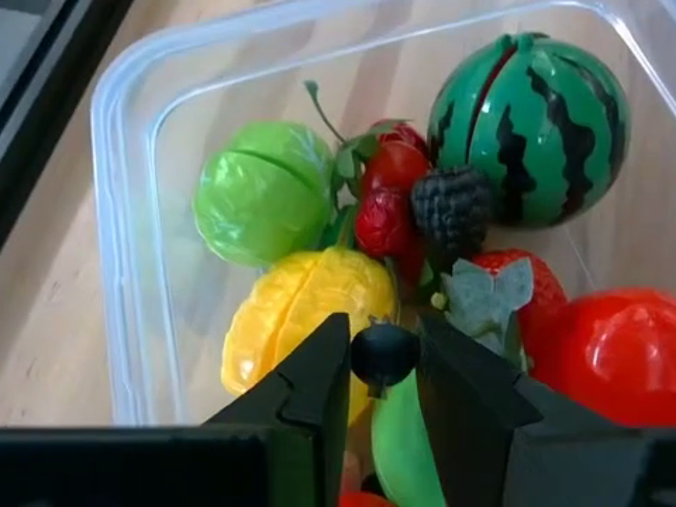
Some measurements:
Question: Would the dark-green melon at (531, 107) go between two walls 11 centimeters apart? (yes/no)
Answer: yes

